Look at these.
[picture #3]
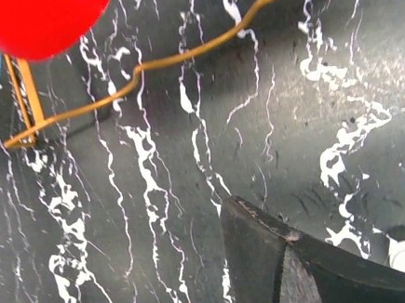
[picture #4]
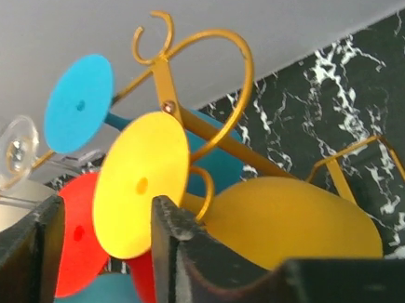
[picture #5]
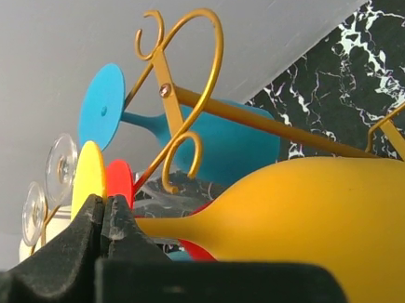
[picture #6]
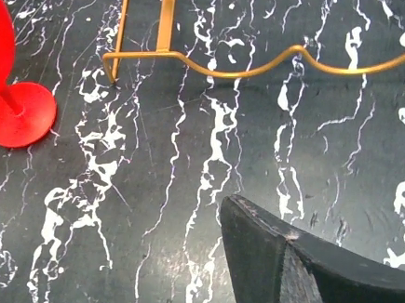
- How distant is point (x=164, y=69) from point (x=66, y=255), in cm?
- about 20 cm
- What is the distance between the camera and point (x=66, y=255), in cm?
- about 33 cm
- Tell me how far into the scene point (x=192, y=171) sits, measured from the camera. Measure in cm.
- about 36 cm
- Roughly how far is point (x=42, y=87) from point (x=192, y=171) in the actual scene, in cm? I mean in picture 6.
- about 18 cm
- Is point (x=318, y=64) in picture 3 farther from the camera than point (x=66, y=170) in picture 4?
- no
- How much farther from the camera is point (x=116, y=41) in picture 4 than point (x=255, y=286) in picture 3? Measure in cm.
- 42 cm
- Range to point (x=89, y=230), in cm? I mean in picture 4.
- about 22 cm
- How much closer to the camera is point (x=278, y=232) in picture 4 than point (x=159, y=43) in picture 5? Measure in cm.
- 5 cm
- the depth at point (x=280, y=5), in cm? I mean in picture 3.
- about 32 cm
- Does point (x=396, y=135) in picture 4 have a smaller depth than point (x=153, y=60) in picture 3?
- no
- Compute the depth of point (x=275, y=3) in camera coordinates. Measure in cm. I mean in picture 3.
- about 32 cm
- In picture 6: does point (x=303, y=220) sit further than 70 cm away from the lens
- no
